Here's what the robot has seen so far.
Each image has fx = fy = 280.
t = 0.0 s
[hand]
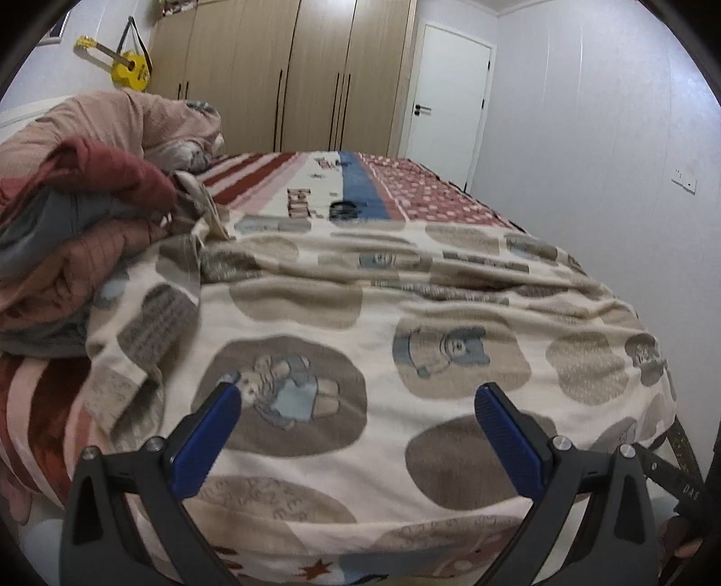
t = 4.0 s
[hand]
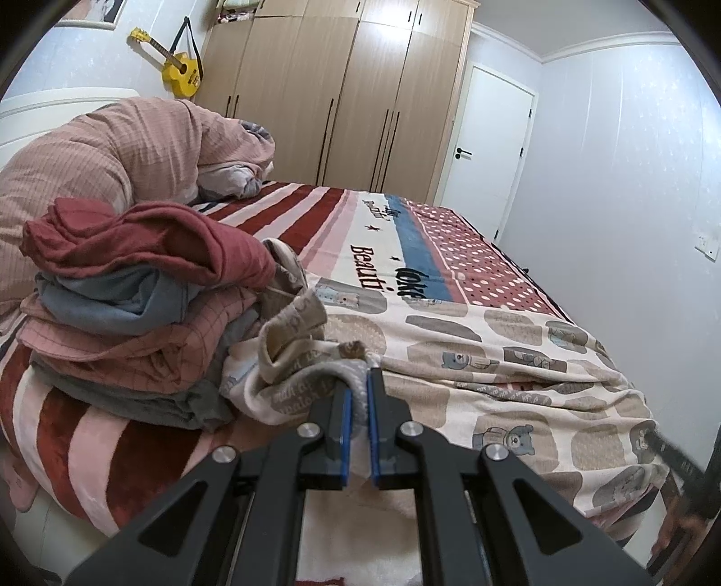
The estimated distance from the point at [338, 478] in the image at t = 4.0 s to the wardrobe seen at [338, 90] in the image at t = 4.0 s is 224cm.
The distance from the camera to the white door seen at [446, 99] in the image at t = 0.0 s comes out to 209cm.
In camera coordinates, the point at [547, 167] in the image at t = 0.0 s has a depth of 152cm.
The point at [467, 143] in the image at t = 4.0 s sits 226cm from the camera.
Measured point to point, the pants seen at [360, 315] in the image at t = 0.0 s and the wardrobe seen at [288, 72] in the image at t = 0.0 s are 215cm apart.
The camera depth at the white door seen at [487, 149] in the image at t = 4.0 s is 228cm.
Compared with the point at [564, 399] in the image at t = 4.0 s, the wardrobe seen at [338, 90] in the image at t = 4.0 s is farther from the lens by 134cm.
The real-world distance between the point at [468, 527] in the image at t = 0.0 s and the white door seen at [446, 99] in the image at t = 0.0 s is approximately 305cm.
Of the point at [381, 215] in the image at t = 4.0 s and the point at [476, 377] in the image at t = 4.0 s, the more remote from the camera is the point at [381, 215] in the image at t = 4.0 s.
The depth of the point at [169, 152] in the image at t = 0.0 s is 65cm.
